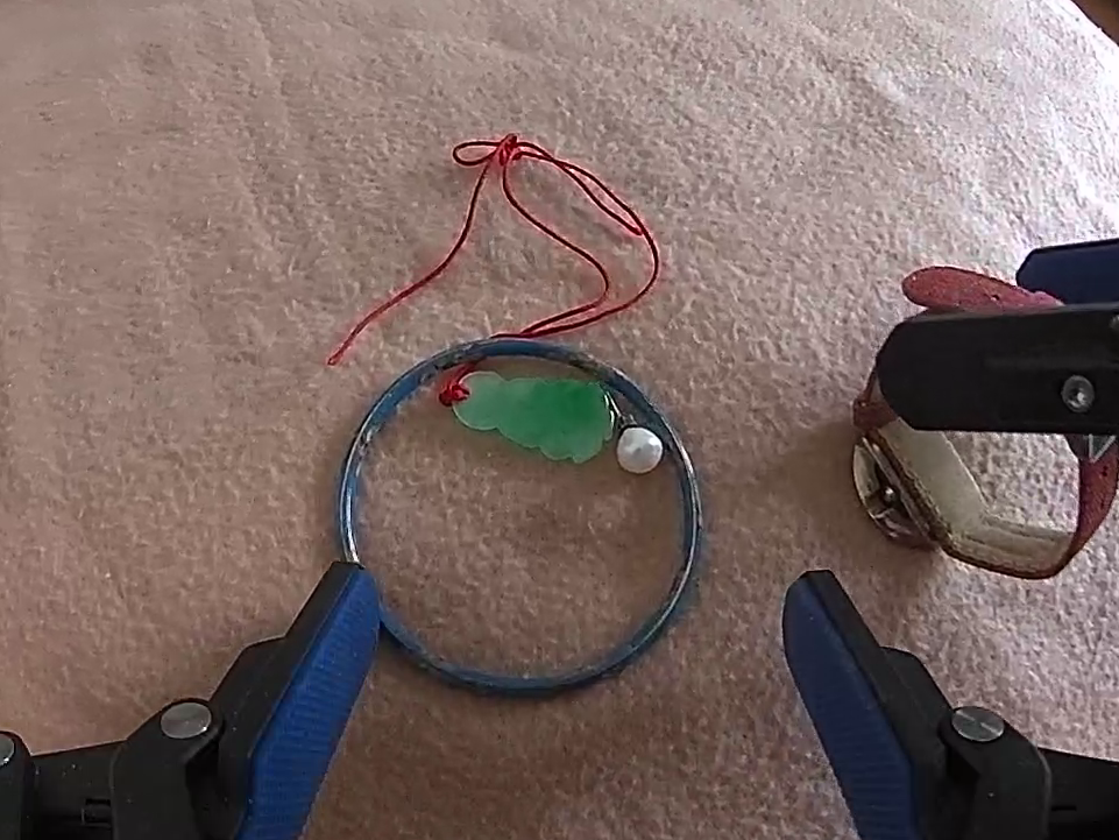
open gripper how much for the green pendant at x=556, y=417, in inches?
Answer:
0.6 in.
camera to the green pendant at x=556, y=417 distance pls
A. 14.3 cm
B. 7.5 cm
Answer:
A
